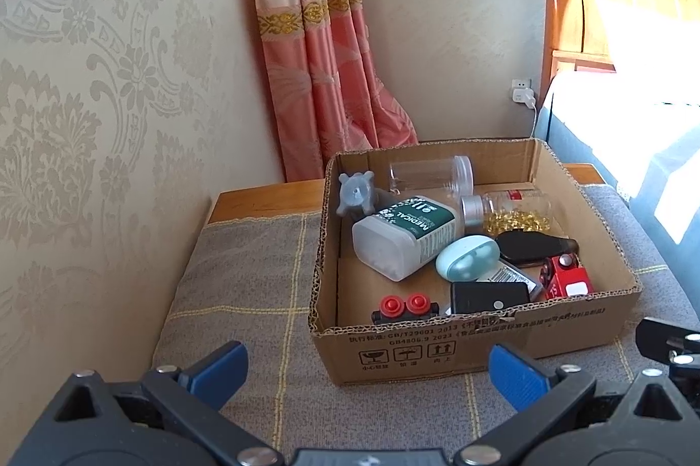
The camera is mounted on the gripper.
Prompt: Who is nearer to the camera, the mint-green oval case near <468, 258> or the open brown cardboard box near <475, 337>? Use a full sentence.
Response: Checking the mint-green oval case near <468, 258> against the open brown cardboard box near <475, 337>, the one with less depth is the open brown cardboard box.

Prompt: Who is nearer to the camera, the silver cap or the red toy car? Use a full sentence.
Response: Checking the silver cap against the red toy car, the one with less depth is the red toy car.

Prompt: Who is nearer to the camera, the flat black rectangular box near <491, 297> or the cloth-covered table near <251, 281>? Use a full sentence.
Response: Checking the flat black rectangular box near <491, 297> against the cloth-covered table, the one with less depth is the flat black rectangular box.

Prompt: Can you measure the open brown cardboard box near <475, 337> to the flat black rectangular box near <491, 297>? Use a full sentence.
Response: Measured point to point, the open brown cardboard box near <475, 337> and the flat black rectangular box near <491, 297> are 5.7 centimeters apart.

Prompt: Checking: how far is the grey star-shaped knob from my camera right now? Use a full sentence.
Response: The z-distance from the camera to the grey star-shaped knob is 35.2 centimeters.

